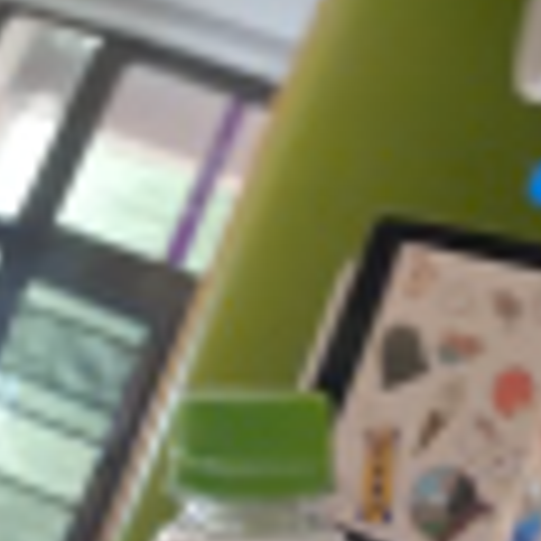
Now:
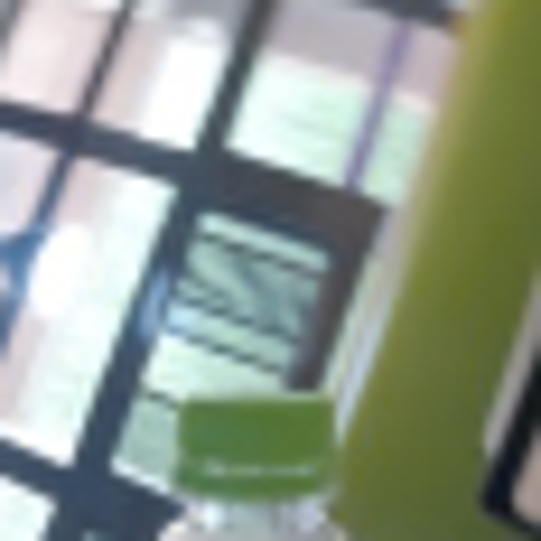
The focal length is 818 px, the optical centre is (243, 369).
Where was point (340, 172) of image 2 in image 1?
[163, 248]
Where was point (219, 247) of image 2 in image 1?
[44, 319]
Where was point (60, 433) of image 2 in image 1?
out of view
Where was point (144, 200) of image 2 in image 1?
out of view
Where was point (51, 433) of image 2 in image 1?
out of view
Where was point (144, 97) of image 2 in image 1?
out of view
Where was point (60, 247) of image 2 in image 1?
out of view
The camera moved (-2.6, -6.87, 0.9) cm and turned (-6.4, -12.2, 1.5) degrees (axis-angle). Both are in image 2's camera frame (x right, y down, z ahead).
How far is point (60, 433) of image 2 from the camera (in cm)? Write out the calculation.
Match in image 1: out of view, so can't triangulate
Depth ~ 322.0 cm
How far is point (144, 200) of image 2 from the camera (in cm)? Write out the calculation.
Match in image 1: out of view, so can't triangulate
Depth ~ 320.8 cm
